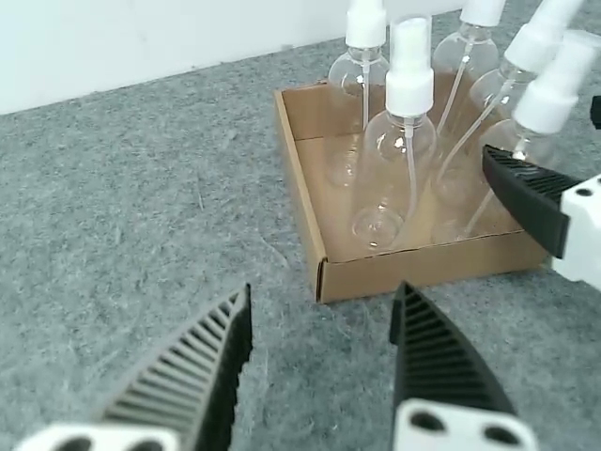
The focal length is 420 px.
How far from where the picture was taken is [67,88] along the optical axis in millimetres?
404

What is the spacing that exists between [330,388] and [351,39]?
0.647ft

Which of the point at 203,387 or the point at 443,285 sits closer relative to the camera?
the point at 203,387

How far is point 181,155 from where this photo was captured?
0.356 m

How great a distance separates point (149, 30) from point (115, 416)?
15.62 inches

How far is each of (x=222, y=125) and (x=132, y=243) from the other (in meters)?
0.138

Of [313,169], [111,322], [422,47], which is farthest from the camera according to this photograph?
[313,169]

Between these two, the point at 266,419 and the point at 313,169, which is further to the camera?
the point at 313,169

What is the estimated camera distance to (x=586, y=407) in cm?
22.9

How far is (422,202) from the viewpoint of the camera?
31.8cm

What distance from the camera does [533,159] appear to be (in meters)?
0.217

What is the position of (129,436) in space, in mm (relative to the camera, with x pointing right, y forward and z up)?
(-29, 72, -36)

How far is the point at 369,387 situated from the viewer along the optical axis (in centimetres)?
23.6

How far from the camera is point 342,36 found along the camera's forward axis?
471 millimetres

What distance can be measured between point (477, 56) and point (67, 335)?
31.2 centimetres

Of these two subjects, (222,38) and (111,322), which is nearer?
(111,322)

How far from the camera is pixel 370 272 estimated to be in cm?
24.3

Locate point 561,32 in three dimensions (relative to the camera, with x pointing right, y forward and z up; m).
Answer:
(0.136, 0.219, 0.101)

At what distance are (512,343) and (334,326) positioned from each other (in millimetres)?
105

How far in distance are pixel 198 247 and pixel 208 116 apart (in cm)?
14.6

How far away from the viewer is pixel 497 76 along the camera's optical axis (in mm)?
248

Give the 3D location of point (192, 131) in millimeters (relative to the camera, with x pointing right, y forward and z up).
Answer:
(-94, 376, 85)

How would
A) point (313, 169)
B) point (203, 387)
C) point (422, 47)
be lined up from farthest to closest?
point (313, 169), point (422, 47), point (203, 387)
